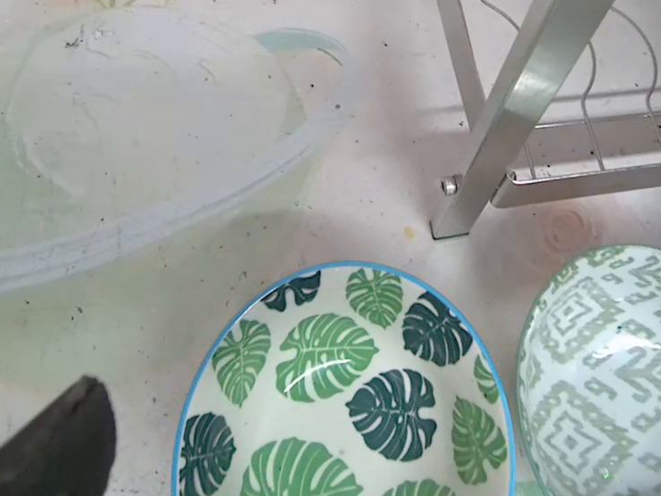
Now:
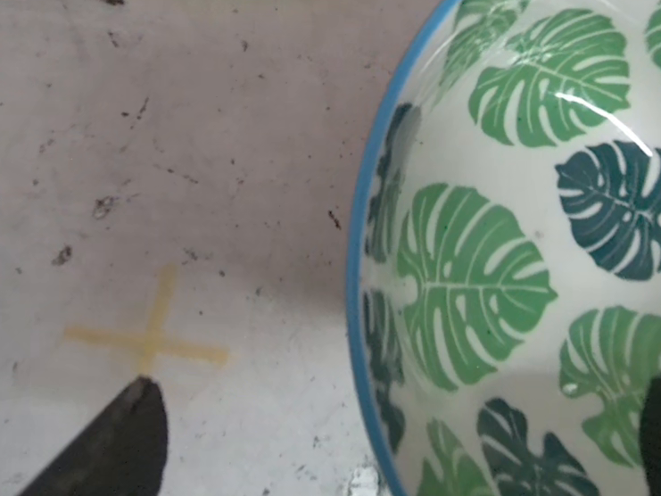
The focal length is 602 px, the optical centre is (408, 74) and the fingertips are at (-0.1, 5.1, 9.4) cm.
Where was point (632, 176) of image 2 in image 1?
[396, 392]
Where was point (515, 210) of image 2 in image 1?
[323, 442]
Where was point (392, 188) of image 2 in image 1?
[222, 463]
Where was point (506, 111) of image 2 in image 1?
[305, 381]
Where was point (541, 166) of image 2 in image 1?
[336, 407]
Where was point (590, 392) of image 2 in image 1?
out of view
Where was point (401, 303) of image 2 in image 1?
out of view
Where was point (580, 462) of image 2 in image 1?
out of view
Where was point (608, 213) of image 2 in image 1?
[387, 421]
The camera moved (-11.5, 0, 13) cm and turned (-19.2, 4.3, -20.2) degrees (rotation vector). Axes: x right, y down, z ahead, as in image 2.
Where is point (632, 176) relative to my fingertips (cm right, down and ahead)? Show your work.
Same point in image 1: (396, 392)
Lens distortion: small
Without the rotation = (396, 392) rotated by (19.2, -4.3, 20.2) degrees = (289, 143)
Disparity in x = 289 - 632 = -343 px
Pixels from centre = 289 - 408 = -119 px
Depth = (focal length × move right - pixels from centre × move ahead) / disparity = (602 × (-11.5) - (-119) × 13) / (-343) = (-6923 - (-1547)) / (-343) = -5376 / (-343) = 15.7 cm
Right of the camera ≈ 5.9 cm
Down from the camera ≈ 2.5 cm
From the fingertips = (right, down, depth) - fingertips = (5.9, 2.5, 15.7) - (-0.1, 5.1, 9.4) = (6.0, -2.6, 6.3) cm
Between the fingers? no
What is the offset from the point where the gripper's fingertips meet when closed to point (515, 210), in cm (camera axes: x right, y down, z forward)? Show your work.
Same point in image 1: (323, 442)
Lens distortion: small
Without the rotation = (323, 442) rotated by (19.2, -4.3, 20.2) degrees = (213, 160)
Disparity in x = 213 - 515 = -302 px
Pixels from centre = 213 - 408 = -195 px
Depth = (focal length × move right - pixels from centre × move ahead) / disparity = (602 × (-11.5) - (-195) × 13) / (-302) = (-6923 - (-2535)) / (-302) = -4388 / (-302) = 14.5 cm
Right of the camera ≈ 2.6 cm
Down from the camera ≈ 3.1 cm
From the fingertips = (right, down, depth) - fingertips = (2.6, 3.1, 14.5) - (-0.1, 5.1, 9.4) = (2.7, -2.0, 5.1) cm
Between the fingers? no
